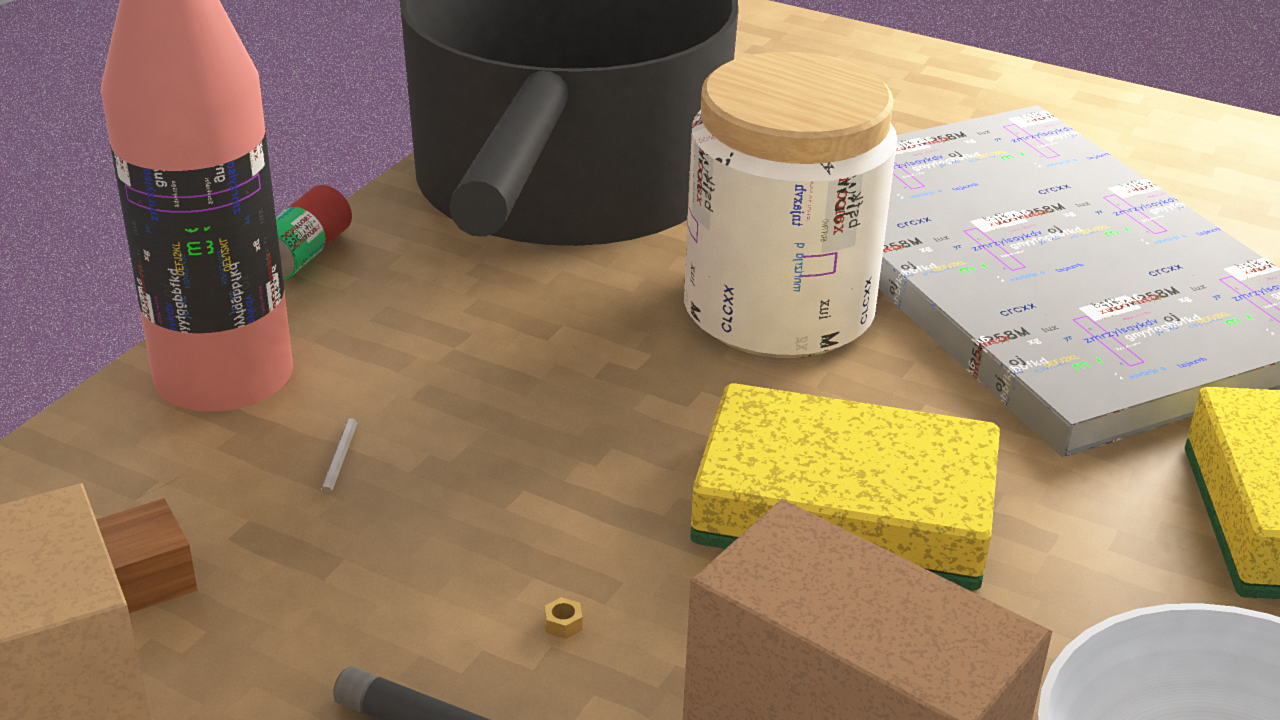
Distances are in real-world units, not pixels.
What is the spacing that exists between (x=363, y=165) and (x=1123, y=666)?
2.165 metres

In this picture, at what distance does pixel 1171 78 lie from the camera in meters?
2.936

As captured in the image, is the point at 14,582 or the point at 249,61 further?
the point at 249,61

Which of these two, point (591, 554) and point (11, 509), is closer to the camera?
point (11, 509)

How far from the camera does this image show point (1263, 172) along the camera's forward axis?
0.894 meters

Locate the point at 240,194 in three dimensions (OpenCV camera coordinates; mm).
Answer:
(-157, -65, 646)

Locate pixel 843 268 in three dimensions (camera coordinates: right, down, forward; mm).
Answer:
(88, -40, 710)

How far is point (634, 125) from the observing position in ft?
2.561

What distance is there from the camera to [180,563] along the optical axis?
0.594 metres

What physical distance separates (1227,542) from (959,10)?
267.4 centimetres

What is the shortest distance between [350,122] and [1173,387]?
218.0cm

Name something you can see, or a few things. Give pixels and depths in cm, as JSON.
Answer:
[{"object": "book", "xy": [1072, 279], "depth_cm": 76.5}]

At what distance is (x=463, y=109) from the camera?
0.785m

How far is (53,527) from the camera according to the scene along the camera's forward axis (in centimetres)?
49.6

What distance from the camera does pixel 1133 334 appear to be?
2.390 ft

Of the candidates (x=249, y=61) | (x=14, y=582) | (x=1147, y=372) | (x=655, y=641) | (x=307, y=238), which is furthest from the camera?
(x=307, y=238)

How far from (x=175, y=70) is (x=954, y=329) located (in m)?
0.350

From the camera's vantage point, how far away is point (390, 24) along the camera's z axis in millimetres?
3048
